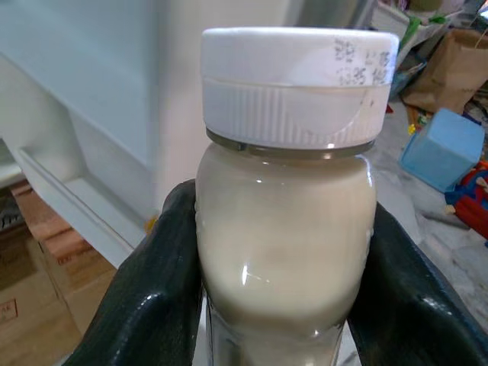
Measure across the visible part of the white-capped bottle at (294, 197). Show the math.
Real size ≈ 3.9 cm
Opposite edges: (197, 194), (375, 201)
Apparent size = √((375 - 197)² + (201 - 194)²) = 178 px
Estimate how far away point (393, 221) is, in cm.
7.1
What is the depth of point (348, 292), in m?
0.064
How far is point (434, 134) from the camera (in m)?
1.146
